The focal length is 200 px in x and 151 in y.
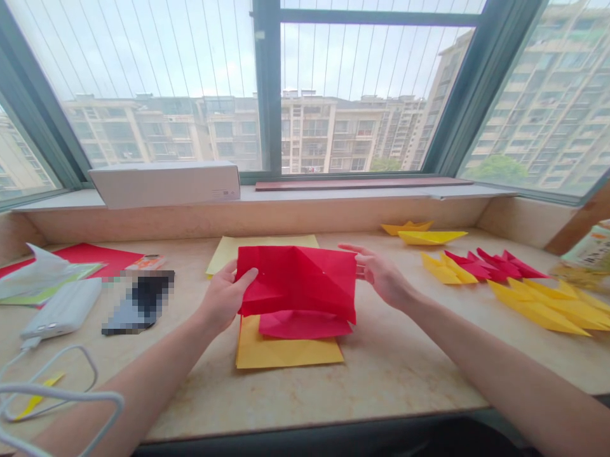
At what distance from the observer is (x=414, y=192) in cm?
72.7

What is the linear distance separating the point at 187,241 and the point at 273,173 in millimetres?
472

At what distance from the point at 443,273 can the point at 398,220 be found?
0.321m

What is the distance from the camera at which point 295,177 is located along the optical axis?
83.6 centimetres

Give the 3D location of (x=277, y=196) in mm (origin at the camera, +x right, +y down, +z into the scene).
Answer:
(-92, -142, 651)

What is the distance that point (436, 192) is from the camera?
72.9 cm

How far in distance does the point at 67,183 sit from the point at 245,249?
2.884ft

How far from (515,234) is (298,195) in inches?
27.80

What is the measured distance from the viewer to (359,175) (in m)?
0.907

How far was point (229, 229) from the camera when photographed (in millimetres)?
647

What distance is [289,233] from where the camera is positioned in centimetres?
69.4

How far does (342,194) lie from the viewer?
69.5 centimetres

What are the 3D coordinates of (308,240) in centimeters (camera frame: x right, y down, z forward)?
(0.8, 4.7, 60.2)

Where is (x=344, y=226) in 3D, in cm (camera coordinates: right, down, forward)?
(13.4, -1.0, 72.5)

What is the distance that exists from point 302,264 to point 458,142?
0.978m

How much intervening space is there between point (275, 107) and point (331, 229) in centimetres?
58.2

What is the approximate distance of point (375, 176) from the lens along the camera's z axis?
2.984 ft

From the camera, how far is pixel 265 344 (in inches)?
11.60
